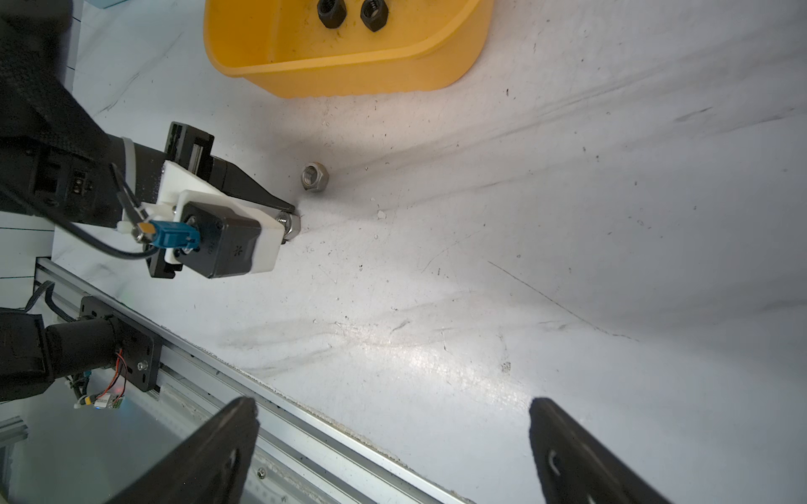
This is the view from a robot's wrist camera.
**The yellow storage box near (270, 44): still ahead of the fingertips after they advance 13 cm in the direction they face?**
Yes

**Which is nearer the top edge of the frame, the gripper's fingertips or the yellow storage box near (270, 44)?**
The yellow storage box near (270, 44)

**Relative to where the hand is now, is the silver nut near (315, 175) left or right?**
left

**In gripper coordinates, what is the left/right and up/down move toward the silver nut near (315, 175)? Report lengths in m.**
0.077 to the left, then 0.028 up

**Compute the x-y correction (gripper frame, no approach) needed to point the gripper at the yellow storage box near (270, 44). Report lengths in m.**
0.131 to the left, then 0.137 up

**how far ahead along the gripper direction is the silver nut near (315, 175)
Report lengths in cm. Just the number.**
20.9

